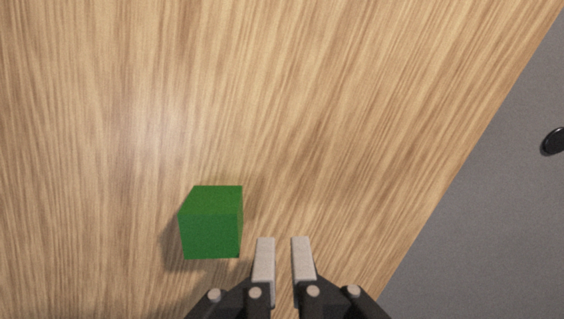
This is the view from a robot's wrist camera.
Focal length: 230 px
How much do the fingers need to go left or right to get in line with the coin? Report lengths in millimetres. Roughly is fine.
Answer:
right 175
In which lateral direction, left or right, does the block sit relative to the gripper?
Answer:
left
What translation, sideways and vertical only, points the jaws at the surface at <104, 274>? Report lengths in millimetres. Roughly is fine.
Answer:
left 128, down 49
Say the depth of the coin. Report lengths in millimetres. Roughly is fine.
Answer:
147
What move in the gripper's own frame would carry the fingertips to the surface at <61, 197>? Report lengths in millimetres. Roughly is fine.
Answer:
left 135, up 16, forward 30
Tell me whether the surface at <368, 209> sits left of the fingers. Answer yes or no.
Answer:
no
